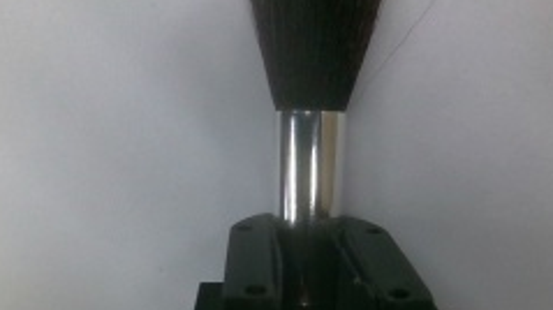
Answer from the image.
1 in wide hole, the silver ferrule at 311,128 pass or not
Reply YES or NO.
YES
